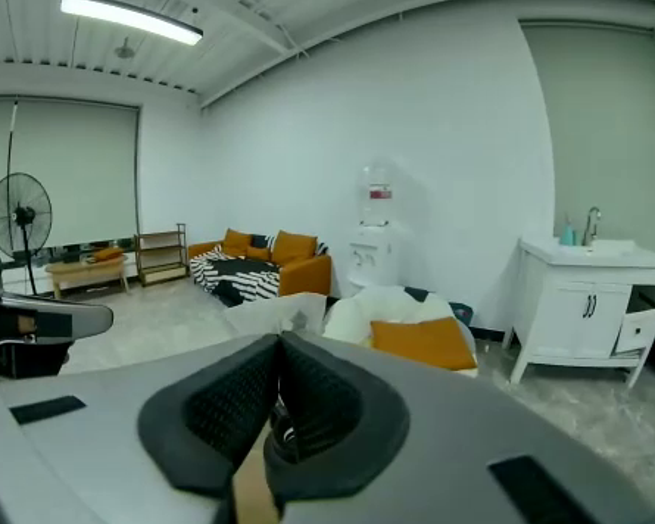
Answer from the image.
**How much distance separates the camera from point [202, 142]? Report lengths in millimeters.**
2702mm

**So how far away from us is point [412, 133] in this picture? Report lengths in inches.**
59.5in

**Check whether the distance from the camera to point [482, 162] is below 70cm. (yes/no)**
No

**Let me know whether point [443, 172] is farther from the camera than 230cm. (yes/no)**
No

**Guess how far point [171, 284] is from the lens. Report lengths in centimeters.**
239.4cm

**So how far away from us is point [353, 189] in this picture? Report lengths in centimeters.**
185.4cm

